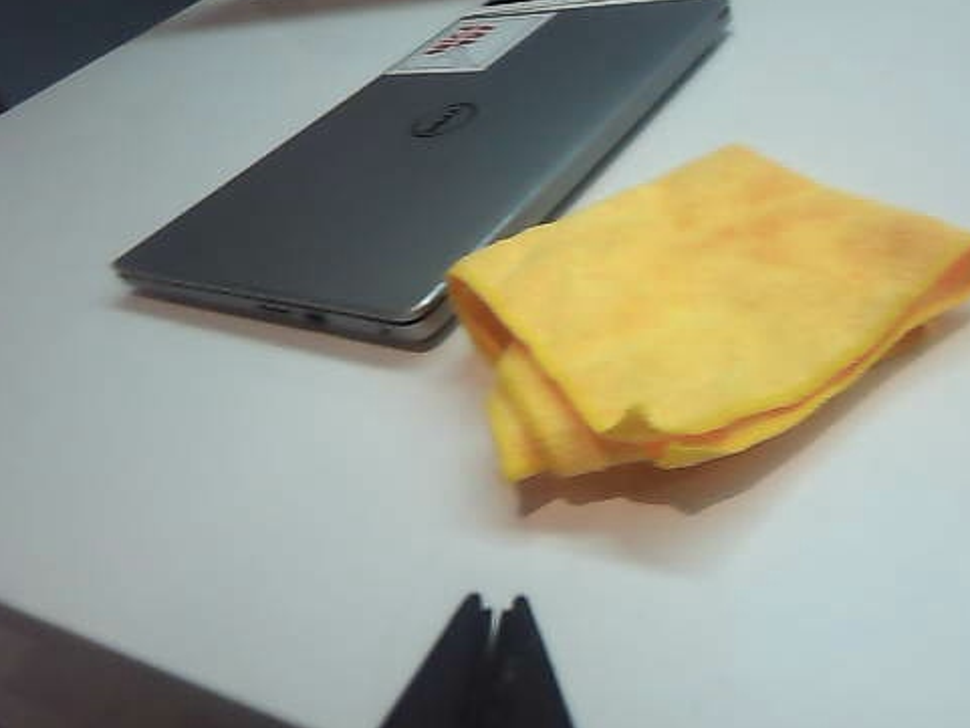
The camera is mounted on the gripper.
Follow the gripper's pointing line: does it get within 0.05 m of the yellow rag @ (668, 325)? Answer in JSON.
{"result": false}

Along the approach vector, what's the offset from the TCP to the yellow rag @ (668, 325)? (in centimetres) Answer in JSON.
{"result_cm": 19.8}

